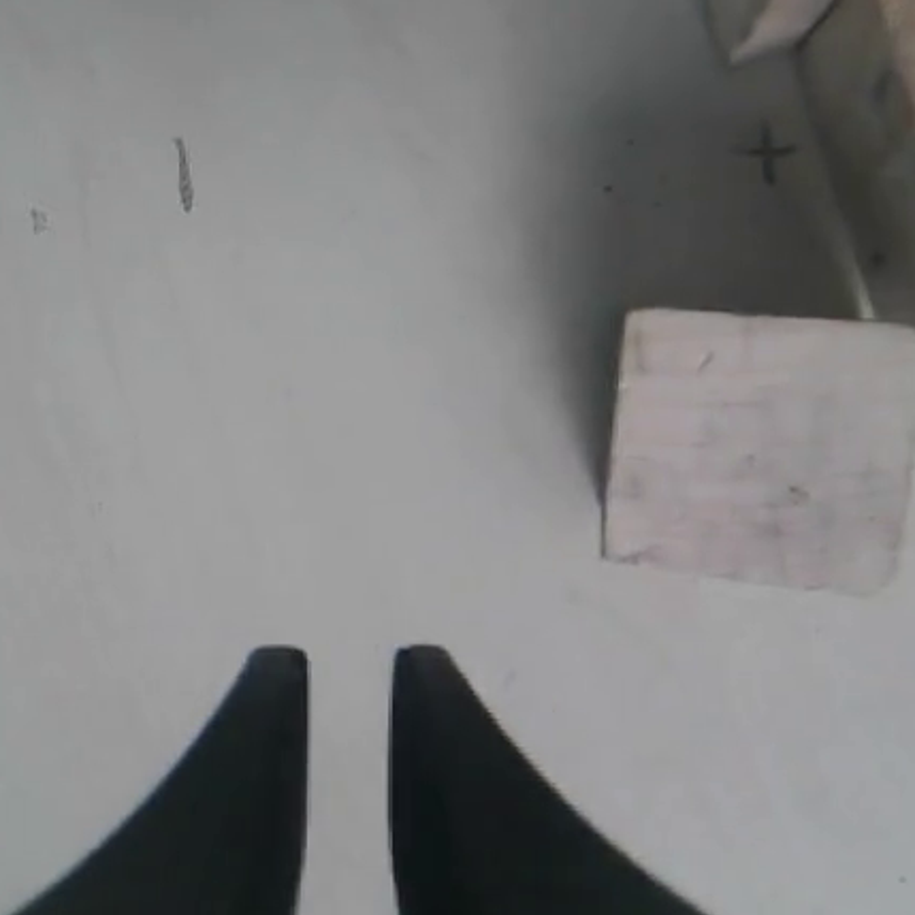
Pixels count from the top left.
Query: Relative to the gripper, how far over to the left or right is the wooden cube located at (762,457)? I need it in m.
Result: right: 0.059 metres
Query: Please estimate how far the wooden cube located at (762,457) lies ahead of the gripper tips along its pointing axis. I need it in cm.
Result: 4.0 centimetres
